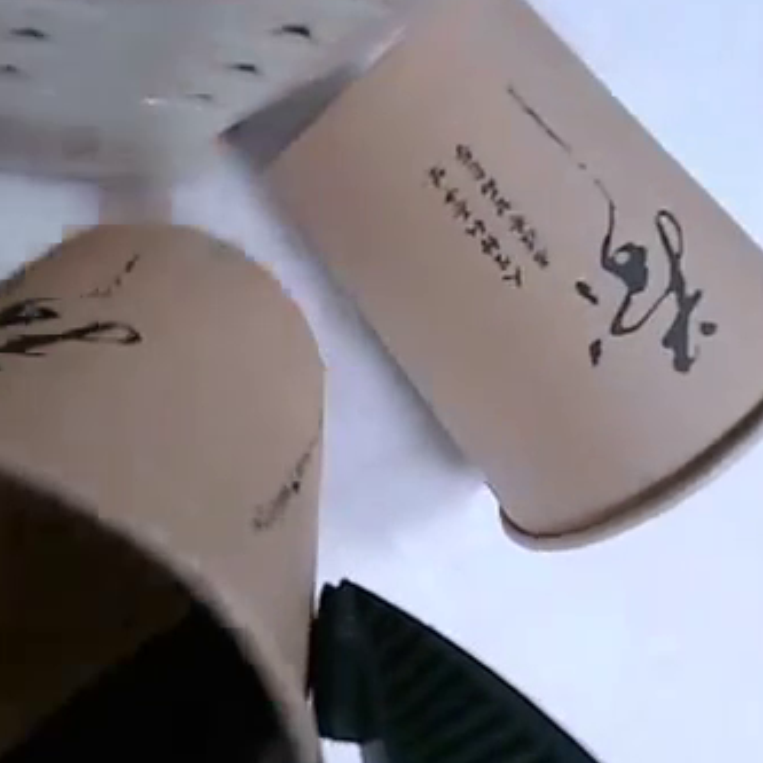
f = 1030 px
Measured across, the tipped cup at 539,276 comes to 2 in.
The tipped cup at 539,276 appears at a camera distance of 6 in.
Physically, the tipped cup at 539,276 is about 3 in in length.
